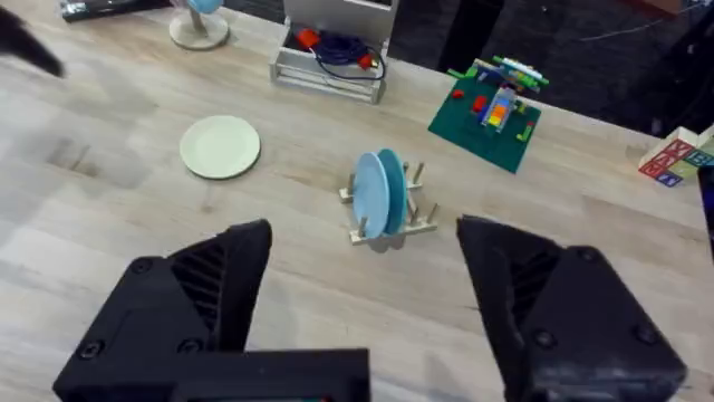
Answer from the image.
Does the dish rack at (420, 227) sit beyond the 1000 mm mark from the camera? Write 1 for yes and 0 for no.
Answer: 0
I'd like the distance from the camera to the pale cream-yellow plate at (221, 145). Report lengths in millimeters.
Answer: Estimated at 617 mm.
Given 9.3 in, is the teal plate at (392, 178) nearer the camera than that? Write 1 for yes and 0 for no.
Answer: 0
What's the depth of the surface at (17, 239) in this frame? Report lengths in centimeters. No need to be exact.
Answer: The camera is 51 cm from the surface at (17, 239).
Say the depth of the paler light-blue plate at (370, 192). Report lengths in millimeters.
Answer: Depth: 529 mm.
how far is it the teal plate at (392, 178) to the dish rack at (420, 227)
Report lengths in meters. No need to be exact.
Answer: About 0.10 m apart.
